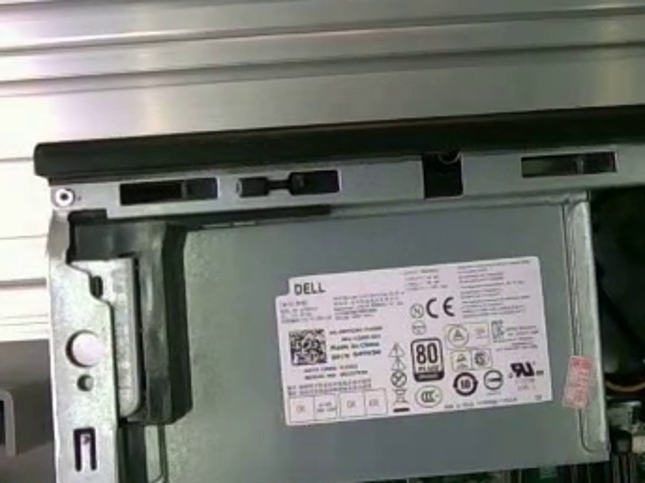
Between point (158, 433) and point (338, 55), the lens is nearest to point (158, 433).
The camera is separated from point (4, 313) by 376 mm.
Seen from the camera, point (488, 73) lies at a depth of 380 mm.
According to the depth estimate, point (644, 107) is 207 mm from the camera.
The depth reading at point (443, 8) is 383 mm.
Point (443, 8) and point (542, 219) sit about 204 mm from each other.
